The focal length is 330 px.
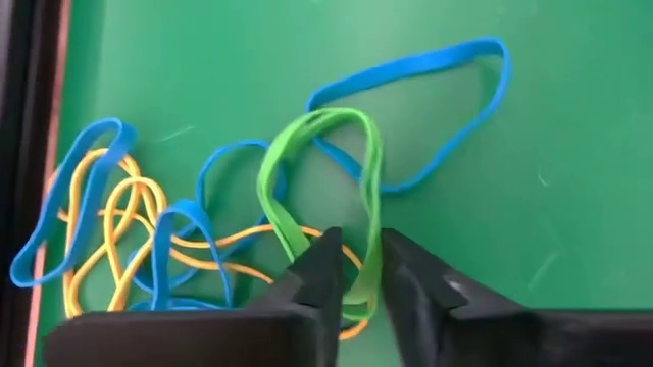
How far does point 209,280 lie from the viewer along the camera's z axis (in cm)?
12.7

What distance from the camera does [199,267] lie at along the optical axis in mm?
121

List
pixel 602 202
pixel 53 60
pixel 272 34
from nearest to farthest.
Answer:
pixel 602 202 < pixel 272 34 < pixel 53 60

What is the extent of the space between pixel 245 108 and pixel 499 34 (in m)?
0.10

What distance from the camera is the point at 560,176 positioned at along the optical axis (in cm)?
10.7

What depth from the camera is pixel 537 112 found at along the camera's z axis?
110 millimetres

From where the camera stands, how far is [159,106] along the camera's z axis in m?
0.14

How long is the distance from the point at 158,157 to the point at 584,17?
165mm

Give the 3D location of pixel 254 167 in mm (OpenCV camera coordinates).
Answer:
(-29, -7, 129)

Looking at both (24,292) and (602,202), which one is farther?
(24,292)

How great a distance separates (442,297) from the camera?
0.203ft

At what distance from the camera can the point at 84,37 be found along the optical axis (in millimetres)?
150

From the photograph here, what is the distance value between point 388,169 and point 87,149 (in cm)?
12.7

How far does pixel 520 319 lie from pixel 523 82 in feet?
0.33

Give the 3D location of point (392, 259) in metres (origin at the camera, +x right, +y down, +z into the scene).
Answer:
(0.016, 0.019, 0.085)

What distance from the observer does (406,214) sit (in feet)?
0.38

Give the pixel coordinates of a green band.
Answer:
(324, 194)

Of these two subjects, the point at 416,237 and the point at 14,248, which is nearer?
the point at 416,237
